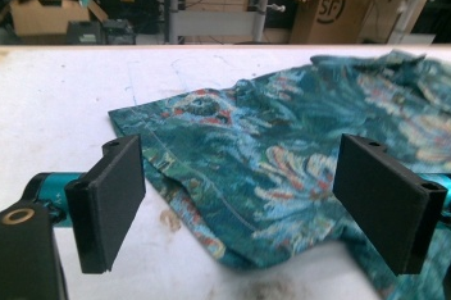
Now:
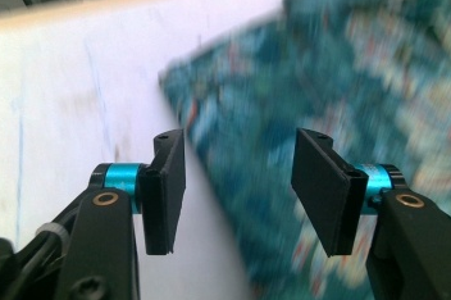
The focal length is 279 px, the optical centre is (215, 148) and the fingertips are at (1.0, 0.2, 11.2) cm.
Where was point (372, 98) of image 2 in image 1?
[381, 117]
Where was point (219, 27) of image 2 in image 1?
[267, 70]
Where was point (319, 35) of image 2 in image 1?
[340, 80]
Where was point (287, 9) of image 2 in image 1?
[316, 63]
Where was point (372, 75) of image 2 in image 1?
[378, 107]
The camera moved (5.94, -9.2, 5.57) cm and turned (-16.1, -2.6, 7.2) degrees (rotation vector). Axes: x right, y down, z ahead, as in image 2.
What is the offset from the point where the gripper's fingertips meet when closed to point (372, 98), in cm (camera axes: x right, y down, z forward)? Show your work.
Same point in image 1: (381, 117)
Lens distortion: small
Without the rotation = (381, 117) rotated by (16.1, 2.6, -7.2) degrees = (403, 6)
Shift in y = 6 − 98 = -92 px
Pixels from centre = 6 − 148 = -142 px
Depth = (focal length × move down − pixels from centre × move ahead) ÷ shift = (279 × (-9.2) − (-142) × 5.57) ÷ (-92) = (-2566.8 − (-790.94)) ÷ (-92) = -1775.86 ÷ (-92) = 19.3 cm
Right of the camera = (x − centre x) × depth ÷ focal length = (372 − 215) × 19.3 ÷ 279 = 10.9 cm
Down from the camera = (y − centre y) × depth ÷ focal length = (98 − 148) × 19.3 ÷ 279 = -3.5 cm
From the fingertips = (right, down, depth) − fingertips = (10.9, -3.5, 19.3) − (1.0, 0.2, 11.2) = (9.9, -3.7, 8.1) cm
Is that point where the fingertips would close? no
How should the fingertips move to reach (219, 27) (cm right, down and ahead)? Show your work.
Same point in image 1: (267, 70)
Lens distortion: small
Without the rotation = (267, 70) rotated by (16.1, 2.6, -7.2) degrees = (271, -34)
Shift in y = -34 − 27 = -61 px
Pixels from centre = -34 − 148 = -182 px
Depth = (focal length × move down − pixels from centre × move ahead) ÷ shift = (279 × (-9.2) − (-182) × 5.57) ÷ (-61) = (-2566.8 − (-1013.74)) ÷ (-61) = -1553.06 ÷ (-61) = 25.5 cm
Right of the camera = (x − centre x) × depth ÷ focal length = (219 − 215) × 25.5 ÷ 279 = 0.4 cm
Down from the camera = (y − centre y) × depth ÷ focal length = (27 − 148) × 25.5 ÷ 279 = -11.1 cm
From the fingertips = (right, down, depth) − fingertips = (0.4, -11.1, 25.5) − (1.0, 0.2, 11.2) = (-0.6, -11.3, 14.3) cm
Is that point where the fingertips would close? no
